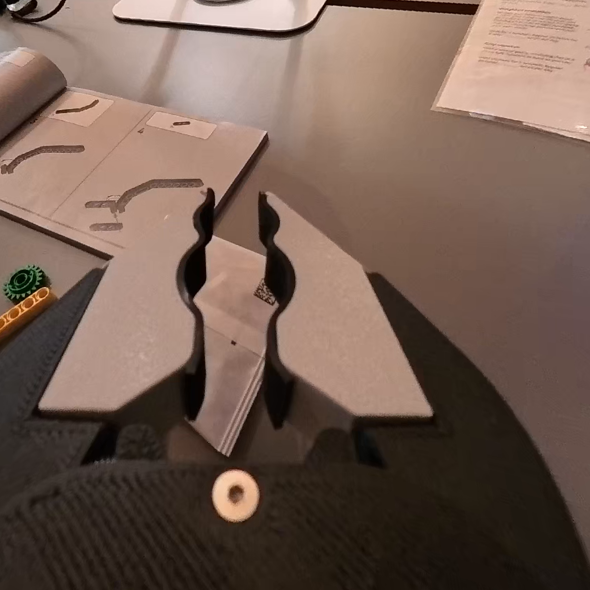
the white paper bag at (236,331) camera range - 7 inches.
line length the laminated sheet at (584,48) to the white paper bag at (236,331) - 13 inches.
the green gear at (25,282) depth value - 8 inches.
